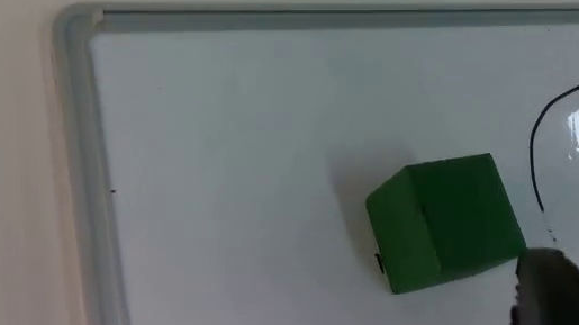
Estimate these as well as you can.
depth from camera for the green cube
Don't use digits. Thirty centimetres
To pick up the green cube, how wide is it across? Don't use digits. Seven centimetres
